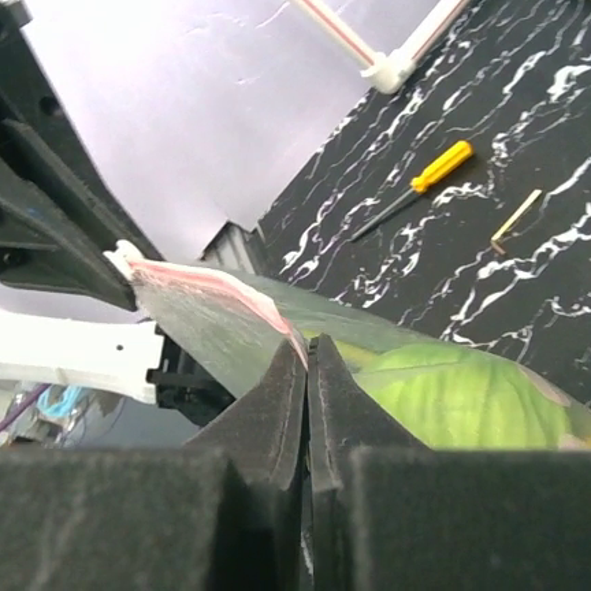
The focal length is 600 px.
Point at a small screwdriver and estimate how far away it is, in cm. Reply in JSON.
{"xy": [457, 153], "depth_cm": 57.8}
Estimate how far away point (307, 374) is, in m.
0.116
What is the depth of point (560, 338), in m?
0.437
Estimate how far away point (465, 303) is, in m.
0.513
